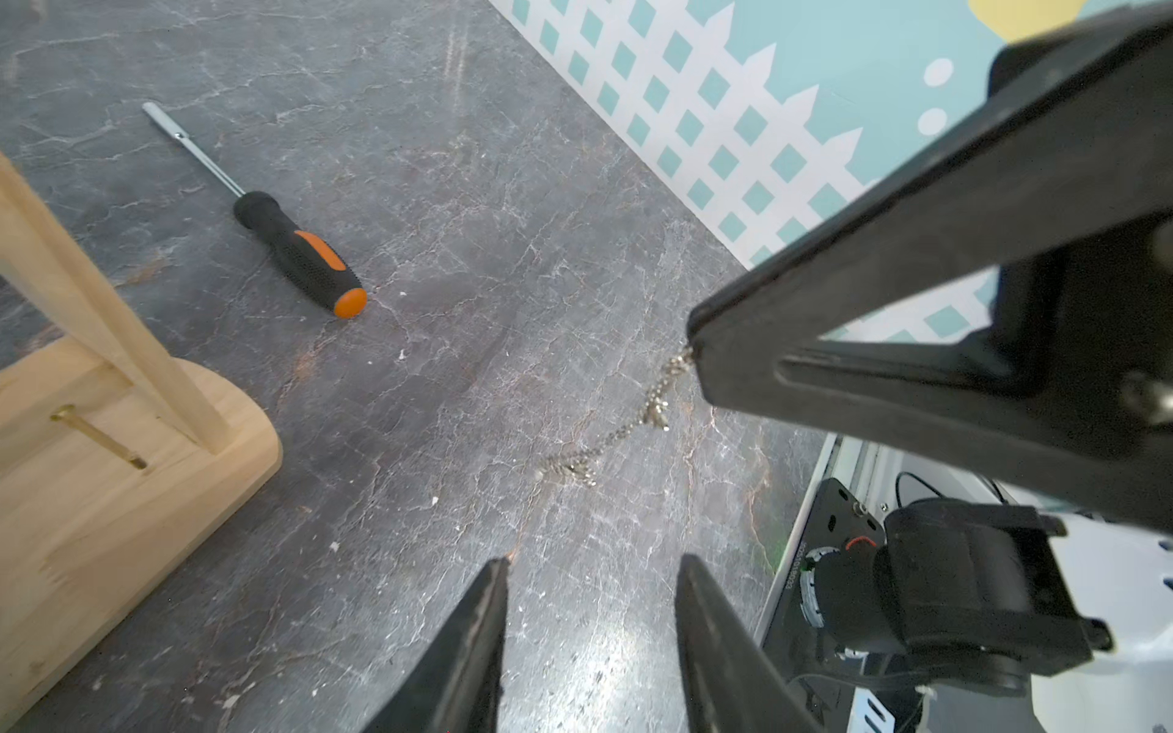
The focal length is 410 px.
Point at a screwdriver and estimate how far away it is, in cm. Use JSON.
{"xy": [311, 263], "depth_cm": 25.6}
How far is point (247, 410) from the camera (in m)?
0.222
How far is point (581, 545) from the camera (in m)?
0.274
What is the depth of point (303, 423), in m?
0.240
